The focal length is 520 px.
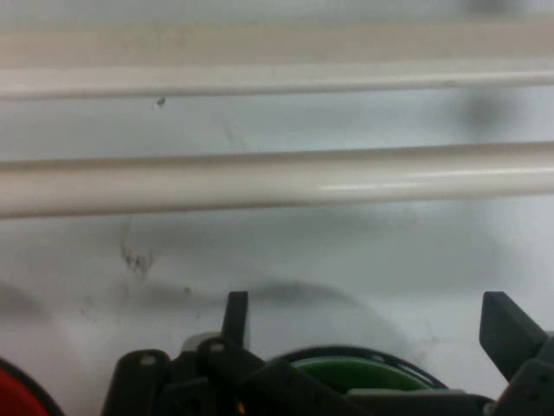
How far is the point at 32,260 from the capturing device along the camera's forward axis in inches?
11.97

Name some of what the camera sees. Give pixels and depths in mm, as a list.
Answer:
- red bowl [17,394]: 237 mm

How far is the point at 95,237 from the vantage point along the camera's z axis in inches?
12.22

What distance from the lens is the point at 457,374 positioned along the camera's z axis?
31.6 cm

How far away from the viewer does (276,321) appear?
30.9cm

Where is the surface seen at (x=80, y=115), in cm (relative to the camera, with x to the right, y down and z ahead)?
(-11.7, -5.4, 31.1)

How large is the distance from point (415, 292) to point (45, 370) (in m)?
0.22

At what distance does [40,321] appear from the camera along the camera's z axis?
30.0 cm

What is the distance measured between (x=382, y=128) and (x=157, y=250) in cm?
15.5

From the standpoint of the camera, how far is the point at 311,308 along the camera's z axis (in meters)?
0.31

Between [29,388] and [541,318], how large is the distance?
286 mm

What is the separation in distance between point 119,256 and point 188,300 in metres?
0.05

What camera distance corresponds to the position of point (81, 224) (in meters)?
0.31

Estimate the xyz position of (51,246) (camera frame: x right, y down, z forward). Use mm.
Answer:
(-131, 23, 306)

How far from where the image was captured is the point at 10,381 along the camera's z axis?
23.7 cm
